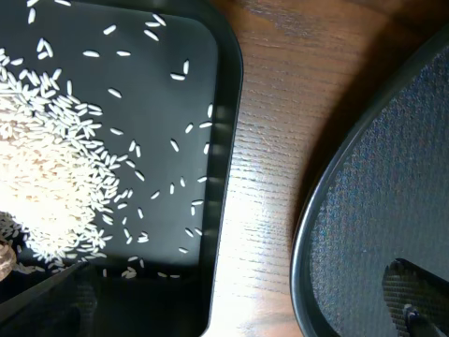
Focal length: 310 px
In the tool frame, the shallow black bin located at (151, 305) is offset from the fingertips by 0.058 m to the left, 0.093 m down and 0.066 m forward.
